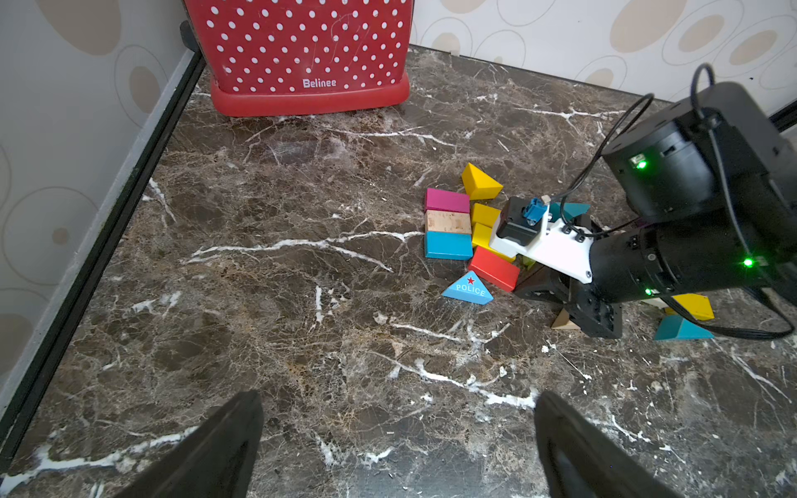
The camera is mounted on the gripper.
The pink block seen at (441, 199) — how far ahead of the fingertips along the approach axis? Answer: 30.2 cm
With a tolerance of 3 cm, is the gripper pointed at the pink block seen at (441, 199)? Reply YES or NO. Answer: NO
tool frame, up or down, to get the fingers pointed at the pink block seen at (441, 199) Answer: down
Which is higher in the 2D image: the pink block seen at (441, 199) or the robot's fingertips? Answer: the pink block seen at (441, 199)
